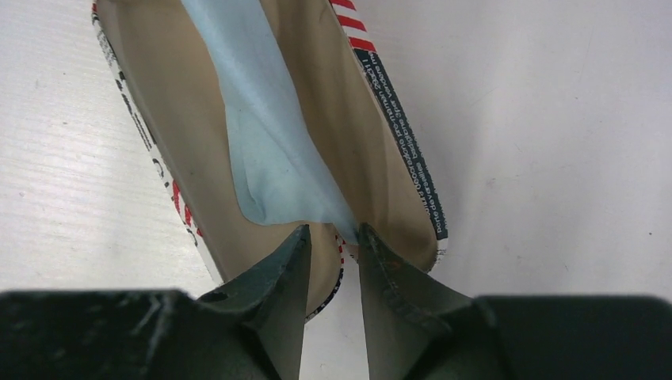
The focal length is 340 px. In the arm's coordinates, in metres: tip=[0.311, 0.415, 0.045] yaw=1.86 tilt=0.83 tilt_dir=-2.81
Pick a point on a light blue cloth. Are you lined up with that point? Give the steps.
Light blue cloth: at (288, 191)
Where the gripper would land if lowered straight down: (332, 235)
Offset right in the image ≈ -0.019 m
Offset up in the image ≈ 0.021 m
Image right, in the arm's axes = (cos(yaw), sin(yaw)) = (cos(1.86), sin(1.86)) = (-0.285, 0.958)
Image up, in the arm's axes = (-sin(yaw), cos(yaw)) = (-0.958, -0.285)
Move = offset right × image right + offset up × image up = -0.019 × (-0.285, 0.958) + 0.021 × (-0.958, -0.285) = (-0.015, -0.024) m
New position = tip + move = (0.311, 0.415) + (-0.015, -0.024) = (0.296, 0.391) m
Distance to move = √((-0.015)² + (-0.024)²) = 0.028 m
Lined up (within 0.02 m)? 0.028 ≥ 0.02, so no
